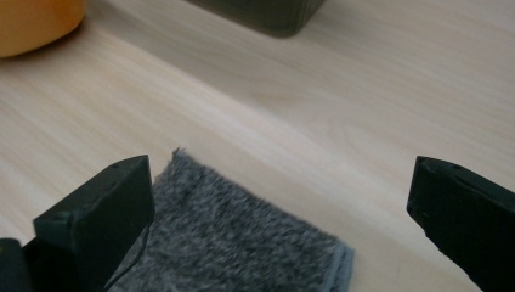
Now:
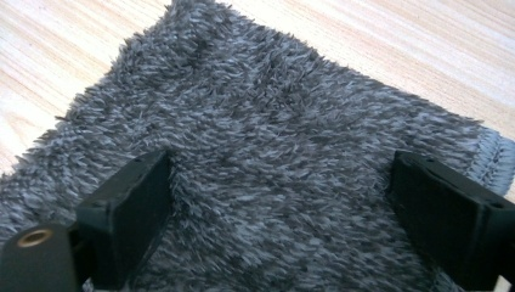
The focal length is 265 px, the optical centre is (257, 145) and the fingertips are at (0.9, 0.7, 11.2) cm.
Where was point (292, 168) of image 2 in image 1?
[232, 268]
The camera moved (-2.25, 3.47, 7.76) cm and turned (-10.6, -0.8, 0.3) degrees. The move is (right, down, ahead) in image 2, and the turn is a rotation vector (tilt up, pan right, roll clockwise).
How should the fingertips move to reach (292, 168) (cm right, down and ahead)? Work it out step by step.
Same point in image 1: (232, 268)
Lens distortion: small
Without the rotation = (232, 268) rotated by (10.6, 0.8, -0.3) degrees = (238, 213)
Disparity in x = 238 - 292 = -54 px
Pixels from centre = 238 - 257 = -19 px
Depth = (focal length * move right - pixels from centre * move ahead) / disparity = (265 * (-2.25) - (-19) * 7.76) / (-54) = (-596.25 - (-147.44)) / (-54) = -448.81 / (-54) = 8.3 cm
Right of the camera = (x - centre x) * depth / focal length = (292 - 257) * 8.3 / 265 = 1.1 cm
Down from the camera = (y - centre y) * depth / focal length = (168 - 145) * 8.3 / 265 = 0.7 cm
Offset = (right, down, depth) - fingertips = (1.1, 0.7, 8.3) - (0.9, 0.7, 11.2) = (0.2, 0.0, -2.9) cm
Between the fingers? maybe
